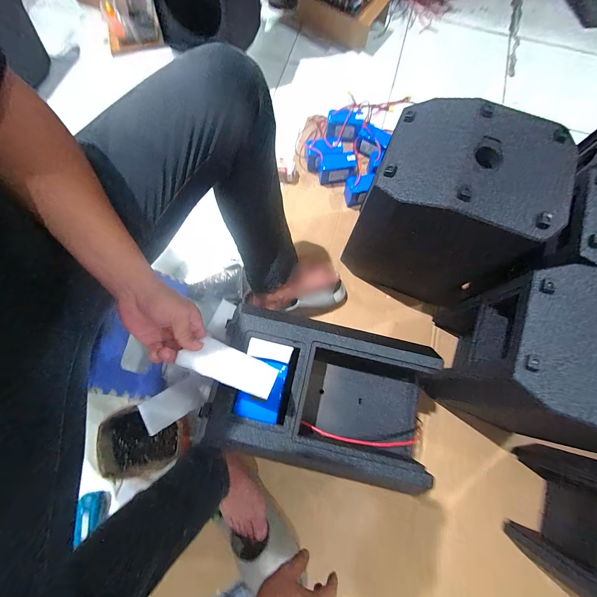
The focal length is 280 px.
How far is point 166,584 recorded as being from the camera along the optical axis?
57.9 cm

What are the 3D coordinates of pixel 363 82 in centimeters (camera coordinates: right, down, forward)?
(24.8, -81.9, 107.7)

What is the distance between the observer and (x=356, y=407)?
1.702 ft

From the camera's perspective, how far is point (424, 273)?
731mm

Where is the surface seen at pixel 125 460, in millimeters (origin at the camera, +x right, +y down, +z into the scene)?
(-404, 378, 662)

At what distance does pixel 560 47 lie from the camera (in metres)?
1.130

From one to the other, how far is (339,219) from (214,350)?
24.92 inches

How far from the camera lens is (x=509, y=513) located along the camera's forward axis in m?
0.672

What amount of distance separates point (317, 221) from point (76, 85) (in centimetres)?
110.2

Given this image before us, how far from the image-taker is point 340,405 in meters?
0.520

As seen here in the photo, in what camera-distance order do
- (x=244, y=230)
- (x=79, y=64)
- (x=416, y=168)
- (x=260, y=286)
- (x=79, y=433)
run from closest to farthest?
(x=79, y=433) < (x=416, y=168) < (x=244, y=230) < (x=260, y=286) < (x=79, y=64)

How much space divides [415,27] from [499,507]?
163.0 centimetres

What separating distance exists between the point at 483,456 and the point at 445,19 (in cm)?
156.7

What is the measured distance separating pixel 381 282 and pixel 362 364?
1.130ft

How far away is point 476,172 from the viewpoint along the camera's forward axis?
1.547 feet

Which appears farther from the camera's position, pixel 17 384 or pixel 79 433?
pixel 79 433

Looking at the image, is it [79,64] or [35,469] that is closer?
[35,469]

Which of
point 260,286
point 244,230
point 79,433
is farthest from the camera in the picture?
point 260,286

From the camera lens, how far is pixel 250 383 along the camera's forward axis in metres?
0.366

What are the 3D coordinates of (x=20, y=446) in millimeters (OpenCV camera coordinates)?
(-342, 182, 349)

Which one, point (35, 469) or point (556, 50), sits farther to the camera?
point (556, 50)

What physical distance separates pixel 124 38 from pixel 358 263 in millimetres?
1167

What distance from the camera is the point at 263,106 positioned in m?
0.433
